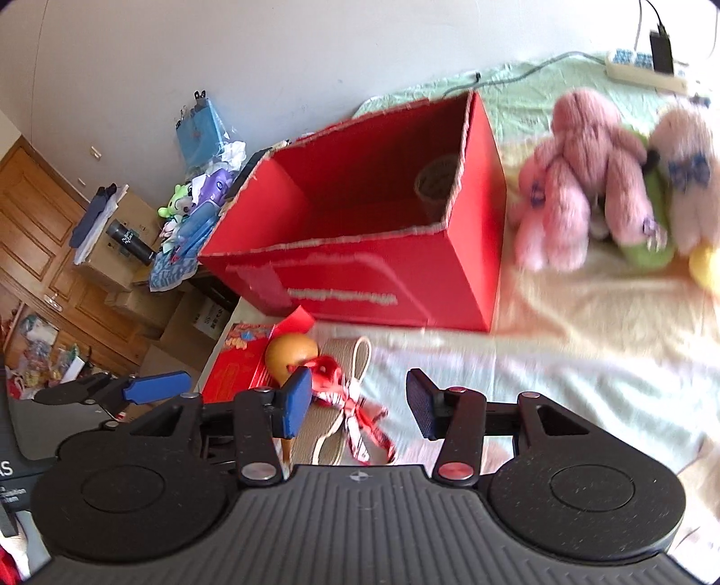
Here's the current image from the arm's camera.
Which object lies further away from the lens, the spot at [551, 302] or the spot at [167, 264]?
The spot at [167, 264]
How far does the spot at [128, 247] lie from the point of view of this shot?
About 89.4 centimeters
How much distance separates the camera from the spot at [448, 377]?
About 25.2 centimeters
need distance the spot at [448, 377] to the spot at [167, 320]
About 132.1 centimeters
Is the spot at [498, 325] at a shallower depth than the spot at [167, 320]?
Yes
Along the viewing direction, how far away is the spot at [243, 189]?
About 37.1 centimeters
